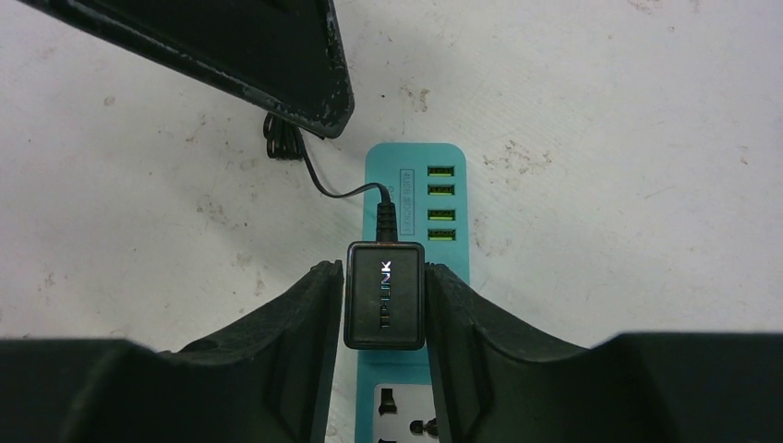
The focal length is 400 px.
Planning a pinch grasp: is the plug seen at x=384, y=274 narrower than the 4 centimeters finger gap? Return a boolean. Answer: True
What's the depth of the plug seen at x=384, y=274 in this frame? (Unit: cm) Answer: It's 13.3 centimeters away.
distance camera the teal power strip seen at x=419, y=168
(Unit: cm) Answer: The teal power strip seen at x=419, y=168 sits about 19.3 centimeters away.
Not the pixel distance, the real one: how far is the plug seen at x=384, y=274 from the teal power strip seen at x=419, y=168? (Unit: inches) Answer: Best guess: 3.0 inches.
